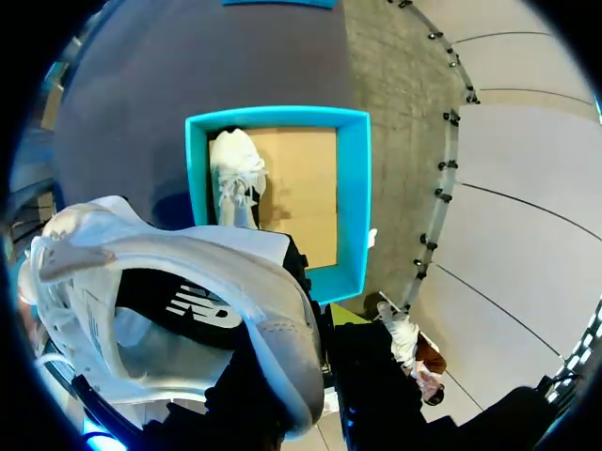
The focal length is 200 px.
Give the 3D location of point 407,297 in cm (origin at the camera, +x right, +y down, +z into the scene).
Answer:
(107.1, 76.1, 200.8)

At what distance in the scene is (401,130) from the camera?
4.240 feet

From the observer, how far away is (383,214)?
1492 mm

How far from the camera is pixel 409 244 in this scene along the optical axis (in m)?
1.71

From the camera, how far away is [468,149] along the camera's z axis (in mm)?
1307

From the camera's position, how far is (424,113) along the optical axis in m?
1.30

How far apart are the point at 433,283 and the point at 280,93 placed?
202.6cm

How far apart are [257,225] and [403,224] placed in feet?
4.98

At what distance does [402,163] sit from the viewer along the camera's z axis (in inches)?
54.90

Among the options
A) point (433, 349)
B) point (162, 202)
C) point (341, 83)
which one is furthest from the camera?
point (433, 349)

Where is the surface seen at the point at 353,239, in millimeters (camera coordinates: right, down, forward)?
(84, 17, 423)

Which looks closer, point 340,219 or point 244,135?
point 244,135

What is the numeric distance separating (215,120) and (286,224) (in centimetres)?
27.7

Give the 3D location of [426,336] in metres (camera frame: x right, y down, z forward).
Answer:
(1.071, 1.011, 1.475)

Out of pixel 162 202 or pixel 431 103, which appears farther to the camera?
pixel 431 103

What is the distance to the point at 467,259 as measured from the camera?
132.8 centimetres

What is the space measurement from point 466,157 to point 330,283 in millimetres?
1833

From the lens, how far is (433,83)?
121.9 cm

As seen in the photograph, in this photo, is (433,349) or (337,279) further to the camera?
(433,349)

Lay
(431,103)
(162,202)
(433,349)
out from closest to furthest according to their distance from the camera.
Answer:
(162,202)
(433,349)
(431,103)

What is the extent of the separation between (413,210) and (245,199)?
1.60 m

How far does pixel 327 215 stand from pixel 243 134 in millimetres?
271

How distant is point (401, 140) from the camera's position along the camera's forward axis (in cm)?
132.3
